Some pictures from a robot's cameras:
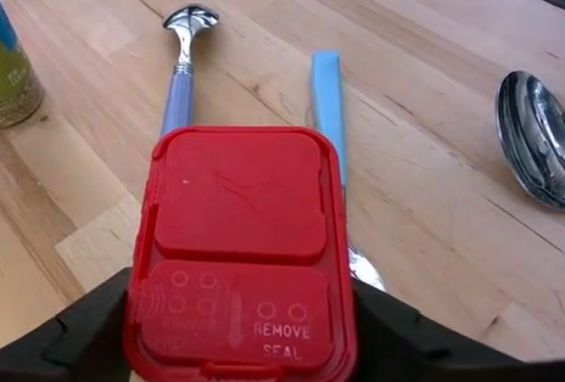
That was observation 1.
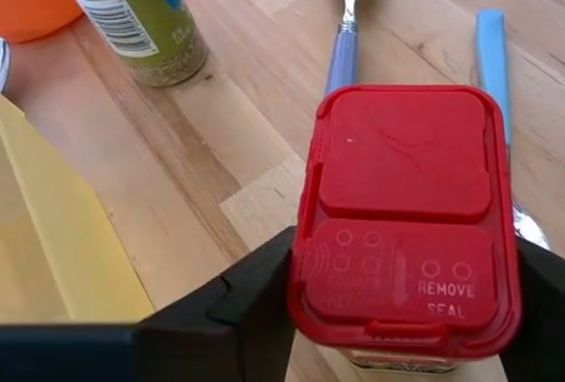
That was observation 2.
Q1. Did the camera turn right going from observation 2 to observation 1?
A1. yes

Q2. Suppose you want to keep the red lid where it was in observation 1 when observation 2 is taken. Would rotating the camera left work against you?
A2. yes

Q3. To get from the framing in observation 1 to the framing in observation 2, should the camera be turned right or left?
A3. left

